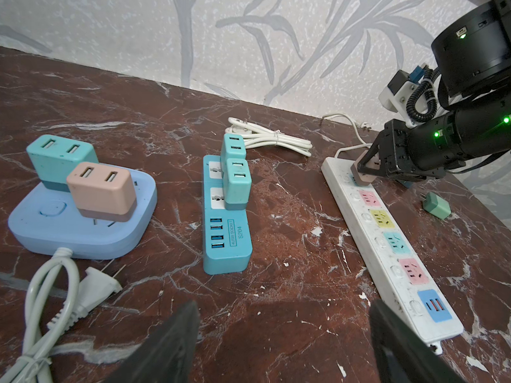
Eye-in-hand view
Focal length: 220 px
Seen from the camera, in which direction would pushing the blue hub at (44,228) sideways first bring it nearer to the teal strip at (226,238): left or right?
right
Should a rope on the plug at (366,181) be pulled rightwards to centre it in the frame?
no
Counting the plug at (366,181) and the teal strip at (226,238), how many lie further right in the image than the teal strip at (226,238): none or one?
one
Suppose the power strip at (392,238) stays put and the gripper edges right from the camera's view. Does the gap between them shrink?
yes
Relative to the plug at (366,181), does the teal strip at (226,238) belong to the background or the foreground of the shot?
the foreground
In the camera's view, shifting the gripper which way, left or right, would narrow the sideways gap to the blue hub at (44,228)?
left
